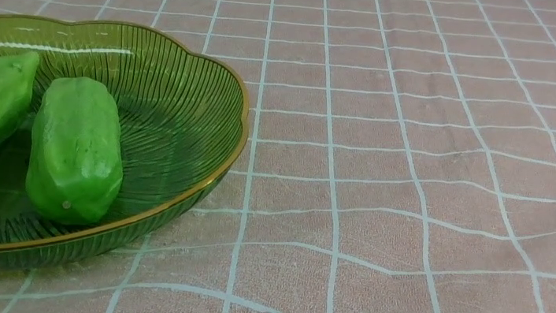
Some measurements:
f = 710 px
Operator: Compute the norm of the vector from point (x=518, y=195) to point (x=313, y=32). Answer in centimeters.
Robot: I'd say 23.1 cm.
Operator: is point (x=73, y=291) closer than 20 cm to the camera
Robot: No.
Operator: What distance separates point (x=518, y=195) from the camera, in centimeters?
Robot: It's 41.0 cm away.
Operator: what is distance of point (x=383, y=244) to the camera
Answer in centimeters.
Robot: It's roughly 36.4 cm from the lens.
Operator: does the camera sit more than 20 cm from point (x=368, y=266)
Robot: Yes.
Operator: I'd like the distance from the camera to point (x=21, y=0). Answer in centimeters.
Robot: About 58.2 cm from the camera.
